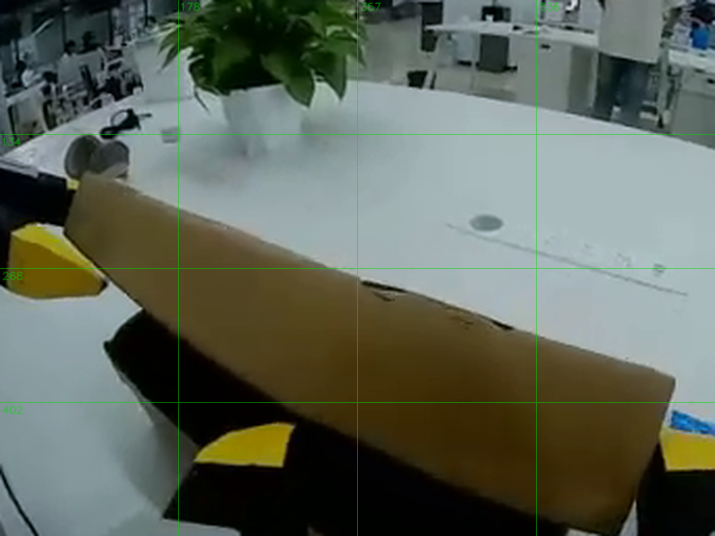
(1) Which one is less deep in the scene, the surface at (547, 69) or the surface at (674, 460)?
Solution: surface at (674, 460)
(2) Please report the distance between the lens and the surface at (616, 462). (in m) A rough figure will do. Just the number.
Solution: 0.07
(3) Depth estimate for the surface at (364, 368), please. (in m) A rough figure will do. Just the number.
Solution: 0.10
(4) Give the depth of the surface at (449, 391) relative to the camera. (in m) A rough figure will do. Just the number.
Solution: 0.09
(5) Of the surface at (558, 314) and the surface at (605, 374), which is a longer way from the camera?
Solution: surface at (558, 314)
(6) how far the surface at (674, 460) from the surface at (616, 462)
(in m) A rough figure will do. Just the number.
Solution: 0.02
